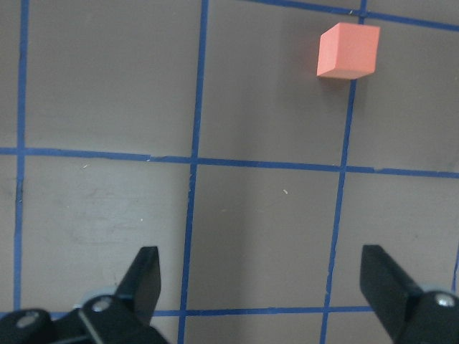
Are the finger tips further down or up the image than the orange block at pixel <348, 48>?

down

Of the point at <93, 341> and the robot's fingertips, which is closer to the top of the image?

the robot's fingertips

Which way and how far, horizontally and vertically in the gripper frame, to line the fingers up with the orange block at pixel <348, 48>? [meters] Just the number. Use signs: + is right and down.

0.135, -0.141

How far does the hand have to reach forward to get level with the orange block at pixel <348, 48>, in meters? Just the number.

0.338

